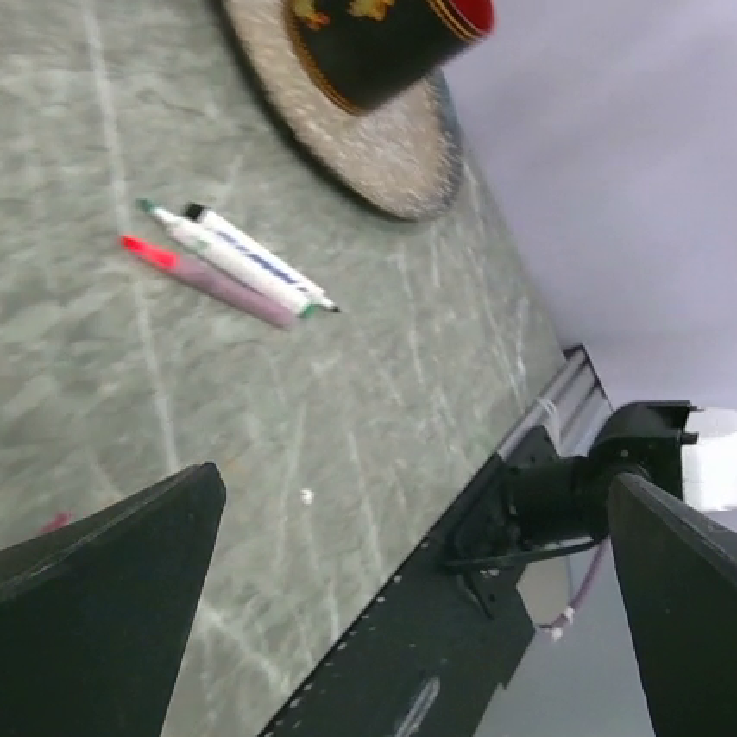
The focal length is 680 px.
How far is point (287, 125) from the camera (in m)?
0.446
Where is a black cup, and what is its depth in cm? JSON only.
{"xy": [366, 42], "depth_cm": 44.5}
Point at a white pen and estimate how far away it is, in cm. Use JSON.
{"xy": [194, 237], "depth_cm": 34.7}
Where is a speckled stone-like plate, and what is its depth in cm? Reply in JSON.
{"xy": [394, 154], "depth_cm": 53.9}
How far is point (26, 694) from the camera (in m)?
0.081
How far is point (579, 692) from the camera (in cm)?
55.1
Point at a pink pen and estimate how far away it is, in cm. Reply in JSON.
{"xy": [187, 270], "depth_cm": 34.0}
